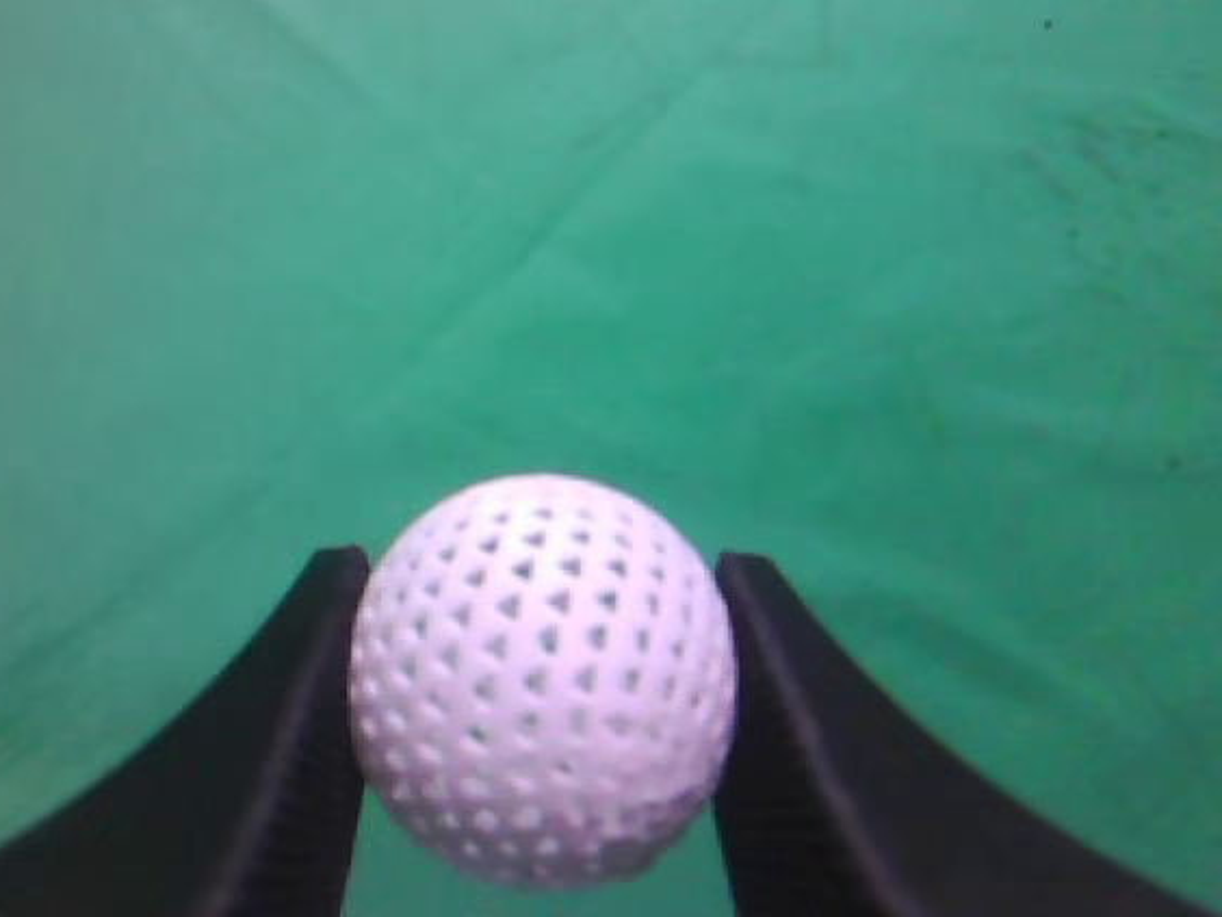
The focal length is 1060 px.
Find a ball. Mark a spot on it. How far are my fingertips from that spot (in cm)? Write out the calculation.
Where the fingertips would meet: at (549, 639), depth ≈ 12.0 cm
Ball: at (544, 681), depth ≈ 9.1 cm
Ahead = object depth - fingertip depth = 9.1 - 12.0 = -2.9 cm
Right of the fingertips ≈ -0.1 cm
Down from the fingertips ≈ -0.4 cm
Total distance = √(ahead² + right² + down²) = √((-2.9)² + (-0.1)² + (-0.4)²) = 2.9 cm
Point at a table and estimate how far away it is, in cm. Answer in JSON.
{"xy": [811, 202], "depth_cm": 29.1}
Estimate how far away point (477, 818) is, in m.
0.091
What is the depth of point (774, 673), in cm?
9.2
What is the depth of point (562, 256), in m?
0.284
